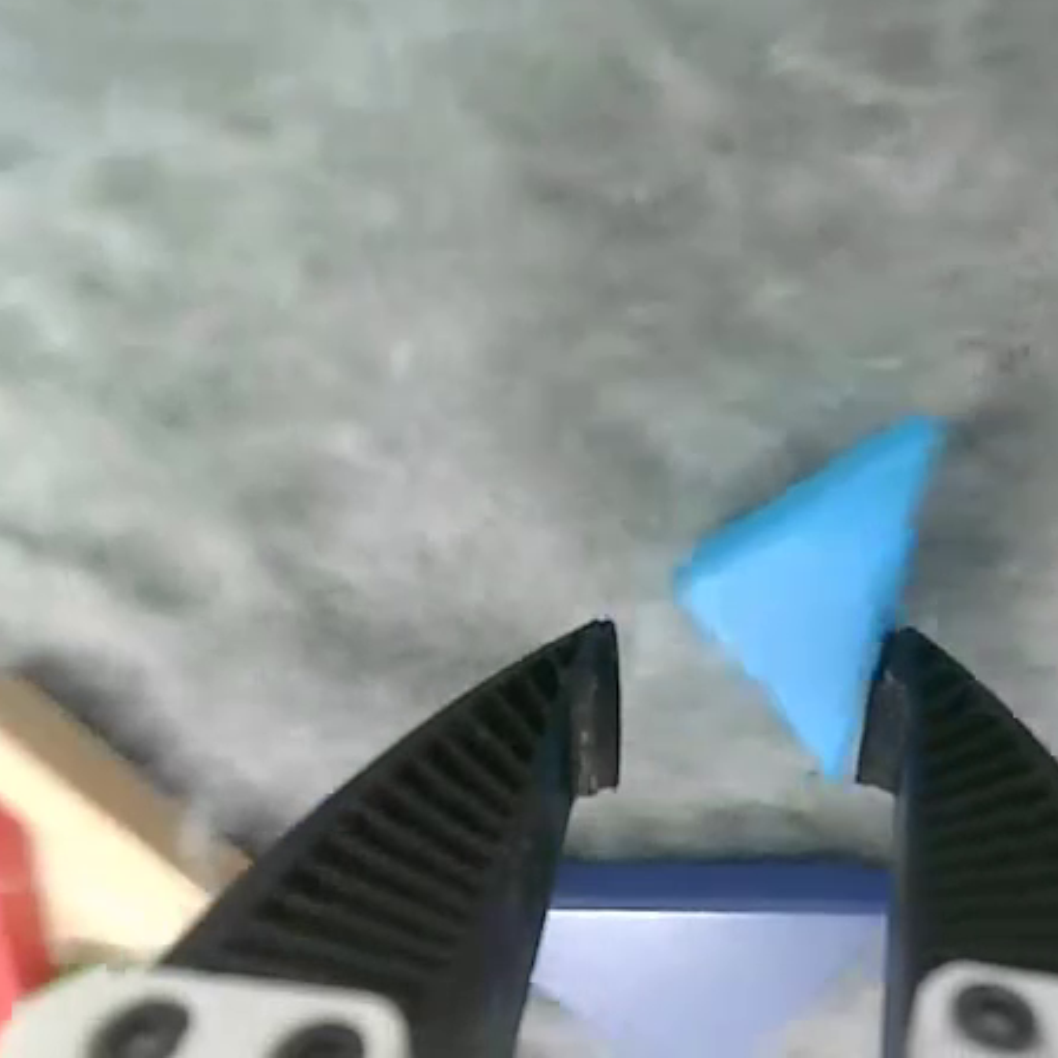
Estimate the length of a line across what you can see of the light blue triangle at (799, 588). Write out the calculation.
Actual size ≈ 2.5 cm
Endpoints: (676, 572), (898, 602)
Size in pixels = √((898 - 676)² + (602 - 572)²) = 224 px
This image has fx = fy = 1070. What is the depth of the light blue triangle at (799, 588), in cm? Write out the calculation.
Depth = focal length · actual size / size in pixels = 1070 · 2.5 / 224 = 11.9 cm
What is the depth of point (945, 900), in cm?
8.5
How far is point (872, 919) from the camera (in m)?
0.14
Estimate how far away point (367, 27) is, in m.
0.11
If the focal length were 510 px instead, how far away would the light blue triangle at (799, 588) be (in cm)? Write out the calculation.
Depth = focal length · actual size / size in pixels = 510 · 2.5 / 224 = 5.7 cm
